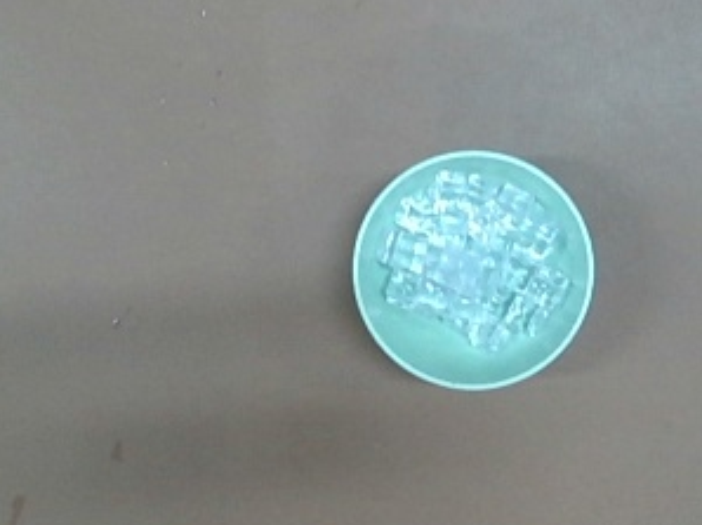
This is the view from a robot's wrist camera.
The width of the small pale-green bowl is 136 mm.
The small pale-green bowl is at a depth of 539 mm.
